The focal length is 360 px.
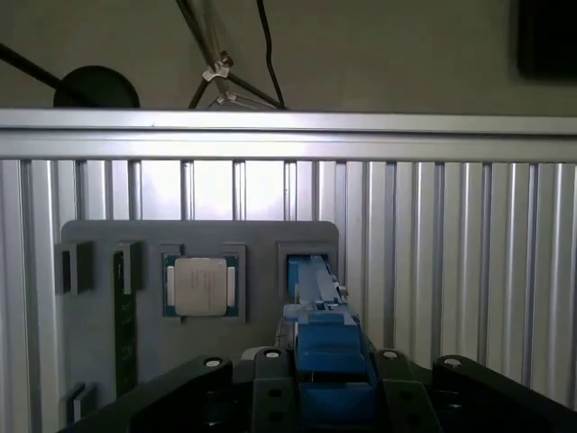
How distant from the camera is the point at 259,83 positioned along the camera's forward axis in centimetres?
106.9

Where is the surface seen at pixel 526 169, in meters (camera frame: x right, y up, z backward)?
(0.203, 0.045, -0.300)

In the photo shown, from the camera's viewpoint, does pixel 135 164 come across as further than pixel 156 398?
Yes

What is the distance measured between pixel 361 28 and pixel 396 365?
3.901ft

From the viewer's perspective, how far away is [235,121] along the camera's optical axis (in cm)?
27.7

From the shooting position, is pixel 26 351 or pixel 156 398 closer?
pixel 156 398

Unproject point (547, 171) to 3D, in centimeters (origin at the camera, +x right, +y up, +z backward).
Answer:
(22.1, 4.2, -30.1)

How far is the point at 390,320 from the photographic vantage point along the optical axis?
0.291 meters

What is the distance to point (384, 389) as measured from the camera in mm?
93

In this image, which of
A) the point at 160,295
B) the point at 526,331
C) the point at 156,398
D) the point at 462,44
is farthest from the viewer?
the point at 462,44

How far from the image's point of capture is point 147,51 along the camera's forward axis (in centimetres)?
105.3

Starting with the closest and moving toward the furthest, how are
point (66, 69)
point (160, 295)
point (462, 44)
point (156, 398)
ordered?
point (156, 398), point (160, 295), point (66, 69), point (462, 44)

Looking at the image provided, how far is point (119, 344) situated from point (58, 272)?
0.212 ft

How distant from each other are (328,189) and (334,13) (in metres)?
1.013

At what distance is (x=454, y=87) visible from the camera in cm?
111.3

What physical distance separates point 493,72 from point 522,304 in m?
1.086

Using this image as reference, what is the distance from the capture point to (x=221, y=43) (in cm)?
106.1

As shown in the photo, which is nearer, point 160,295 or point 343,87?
point 160,295

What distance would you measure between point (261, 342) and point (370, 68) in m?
1.037

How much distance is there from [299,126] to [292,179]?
0.136 feet

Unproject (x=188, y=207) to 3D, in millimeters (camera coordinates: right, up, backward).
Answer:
(-77, 11, -277)

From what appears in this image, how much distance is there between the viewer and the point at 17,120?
26.1cm

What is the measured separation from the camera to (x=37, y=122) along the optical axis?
263mm
